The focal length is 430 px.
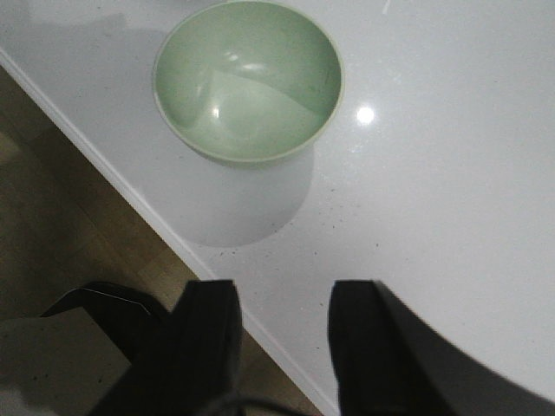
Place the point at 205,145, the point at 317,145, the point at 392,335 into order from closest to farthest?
the point at 392,335
the point at 205,145
the point at 317,145

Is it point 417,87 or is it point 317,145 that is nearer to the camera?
point 317,145

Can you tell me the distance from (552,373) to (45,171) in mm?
1097

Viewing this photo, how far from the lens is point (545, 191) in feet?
1.119

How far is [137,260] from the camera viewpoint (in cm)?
99.8

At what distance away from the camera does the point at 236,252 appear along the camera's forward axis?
12.54 inches

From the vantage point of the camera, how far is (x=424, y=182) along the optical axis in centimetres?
34.1

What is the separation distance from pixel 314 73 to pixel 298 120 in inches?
1.48

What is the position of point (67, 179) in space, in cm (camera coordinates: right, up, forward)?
(-51.1, 4.5, 106.0)

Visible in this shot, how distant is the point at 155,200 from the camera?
331mm

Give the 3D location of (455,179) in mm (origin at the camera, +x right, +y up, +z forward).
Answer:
(144, 14, 343)

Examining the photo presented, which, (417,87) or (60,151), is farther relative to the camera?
(60,151)

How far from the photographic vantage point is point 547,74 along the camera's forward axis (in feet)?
1.249

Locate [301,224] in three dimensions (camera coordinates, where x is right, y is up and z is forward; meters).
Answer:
(0.020, -0.020, 0.327)

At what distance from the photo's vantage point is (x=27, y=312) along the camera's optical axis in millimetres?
954

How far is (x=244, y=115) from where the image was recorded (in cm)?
34.4

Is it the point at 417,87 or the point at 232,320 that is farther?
the point at 417,87

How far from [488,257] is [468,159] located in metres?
0.081

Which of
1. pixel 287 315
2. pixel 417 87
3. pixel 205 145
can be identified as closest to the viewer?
pixel 287 315

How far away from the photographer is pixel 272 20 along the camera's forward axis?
324 mm

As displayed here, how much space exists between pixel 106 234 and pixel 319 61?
0.841 m

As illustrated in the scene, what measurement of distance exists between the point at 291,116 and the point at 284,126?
0.011 m

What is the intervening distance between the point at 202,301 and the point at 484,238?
0.288m
